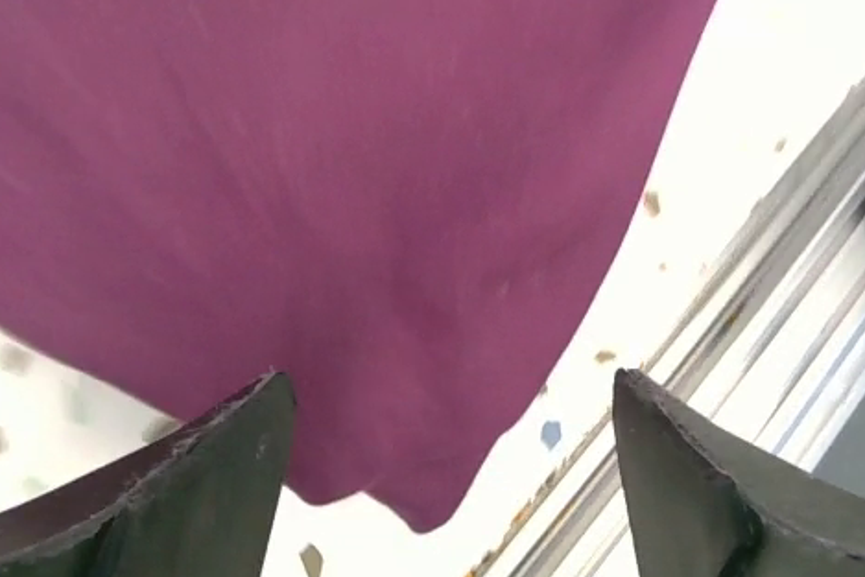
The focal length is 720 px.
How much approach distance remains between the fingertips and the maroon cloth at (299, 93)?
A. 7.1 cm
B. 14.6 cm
B.
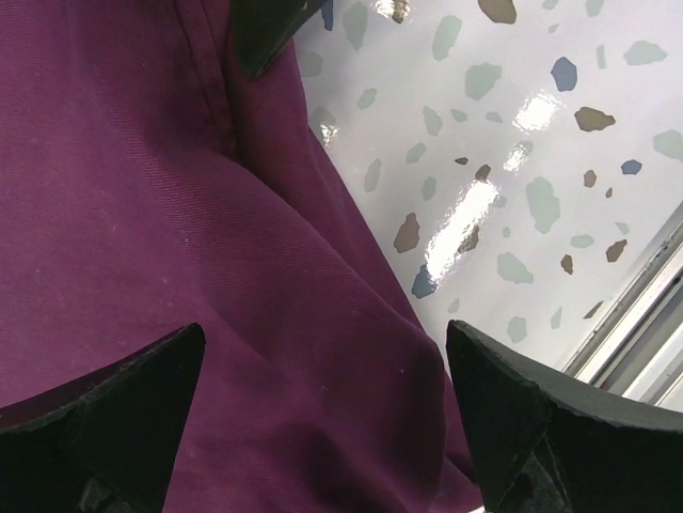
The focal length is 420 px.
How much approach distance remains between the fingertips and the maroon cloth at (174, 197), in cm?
2.0 cm.
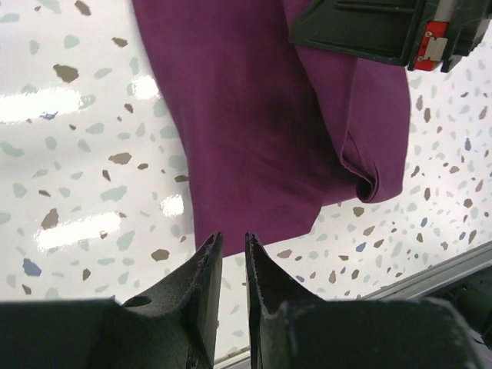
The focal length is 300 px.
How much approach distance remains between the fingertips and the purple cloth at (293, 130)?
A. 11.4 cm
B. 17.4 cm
B.
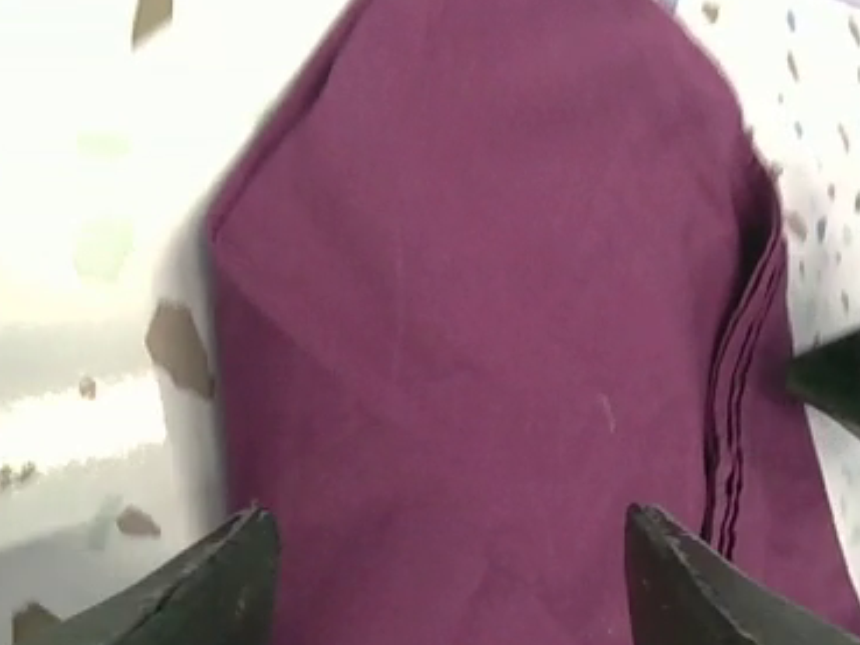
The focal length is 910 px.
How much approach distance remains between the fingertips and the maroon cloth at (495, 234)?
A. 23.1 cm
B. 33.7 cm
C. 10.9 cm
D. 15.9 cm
C.
